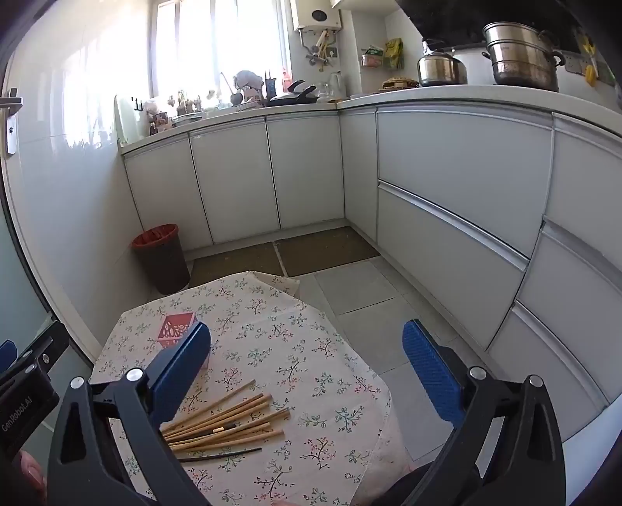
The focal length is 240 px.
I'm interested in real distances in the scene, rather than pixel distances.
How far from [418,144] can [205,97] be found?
1553 mm

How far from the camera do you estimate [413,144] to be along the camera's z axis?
684mm

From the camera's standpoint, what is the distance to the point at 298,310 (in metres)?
0.558

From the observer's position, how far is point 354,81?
130.2cm

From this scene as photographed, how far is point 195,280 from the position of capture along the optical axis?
1.168 meters

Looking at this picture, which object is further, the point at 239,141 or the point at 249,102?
the point at 249,102

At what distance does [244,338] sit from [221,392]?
0.142m

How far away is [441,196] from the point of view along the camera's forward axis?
0.633 metres

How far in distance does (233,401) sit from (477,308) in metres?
0.670

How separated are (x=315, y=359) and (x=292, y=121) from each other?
3.686ft

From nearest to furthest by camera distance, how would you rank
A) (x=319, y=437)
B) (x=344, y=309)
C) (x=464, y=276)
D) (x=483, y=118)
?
(x=319, y=437)
(x=483, y=118)
(x=464, y=276)
(x=344, y=309)

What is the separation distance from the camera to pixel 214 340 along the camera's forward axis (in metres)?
0.491

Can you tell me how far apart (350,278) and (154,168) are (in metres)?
1.144

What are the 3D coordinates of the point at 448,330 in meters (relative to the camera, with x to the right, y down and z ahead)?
(0.514, 0.265, 0.732)

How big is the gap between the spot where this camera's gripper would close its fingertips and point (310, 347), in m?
0.360

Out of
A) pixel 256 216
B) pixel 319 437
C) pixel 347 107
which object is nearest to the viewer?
pixel 319 437

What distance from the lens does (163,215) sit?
1.145m

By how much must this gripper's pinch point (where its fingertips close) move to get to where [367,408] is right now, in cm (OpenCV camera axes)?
(9.8, 21.1, 19.8)

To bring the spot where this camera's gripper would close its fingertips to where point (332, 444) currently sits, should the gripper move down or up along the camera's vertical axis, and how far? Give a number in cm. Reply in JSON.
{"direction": "down", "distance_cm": 24.7}

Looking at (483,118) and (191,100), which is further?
(191,100)

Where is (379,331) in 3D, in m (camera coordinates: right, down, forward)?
(0.255, 0.260, 0.795)

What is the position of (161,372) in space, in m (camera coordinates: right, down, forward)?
(-0.056, 0.044, 0.072)

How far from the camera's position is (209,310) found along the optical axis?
570 millimetres

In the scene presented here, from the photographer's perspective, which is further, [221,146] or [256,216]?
[256,216]

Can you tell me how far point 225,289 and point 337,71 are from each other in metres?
1.711

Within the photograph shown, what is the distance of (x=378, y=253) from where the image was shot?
1232 millimetres

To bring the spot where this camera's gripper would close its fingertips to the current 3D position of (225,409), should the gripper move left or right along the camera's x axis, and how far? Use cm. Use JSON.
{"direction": "left", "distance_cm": 14.5}
